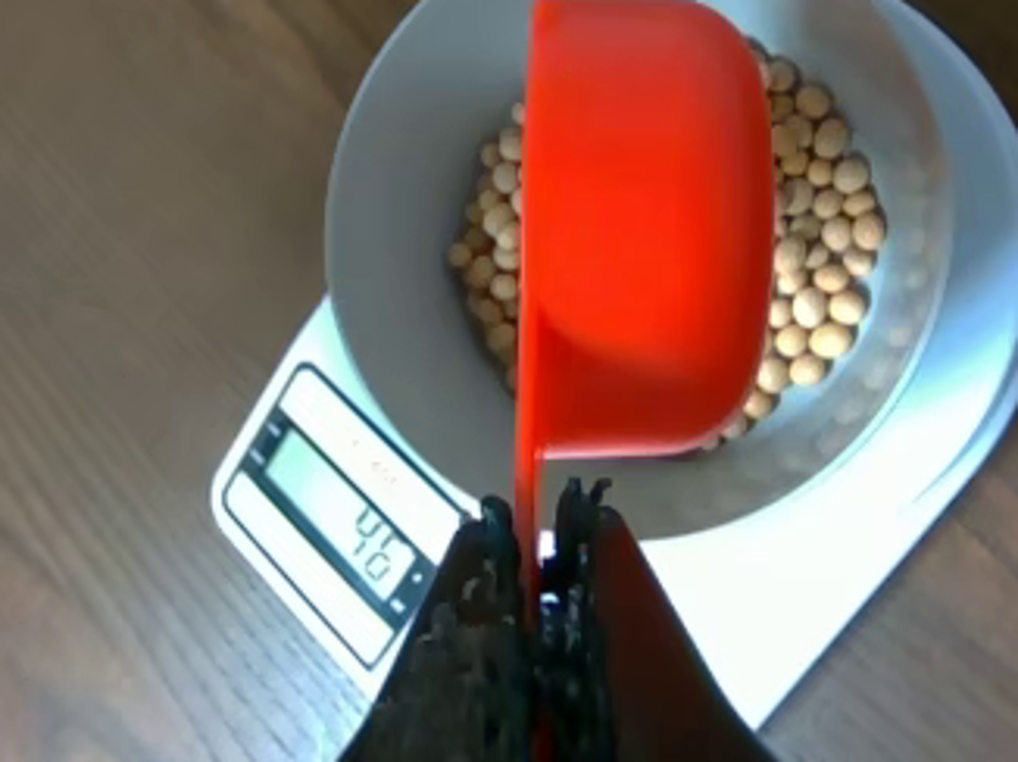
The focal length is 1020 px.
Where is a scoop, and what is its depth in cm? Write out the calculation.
Location: (651, 207)
Edge pixels: (529, 269), (770, 275)
Apparent size = sqrt((770 - 529)^2 + (275 - 269)^2) = 241 px
Actual size ≈ 2.5 cm
Depth = focal length * actual size / apparent size = 1020 * 2.5 / 241 = 10.6 cm
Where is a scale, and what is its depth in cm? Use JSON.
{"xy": [338, 507], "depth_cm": 27.9}
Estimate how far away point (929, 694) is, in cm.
23.2
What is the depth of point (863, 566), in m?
0.220
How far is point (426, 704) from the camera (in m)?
0.067
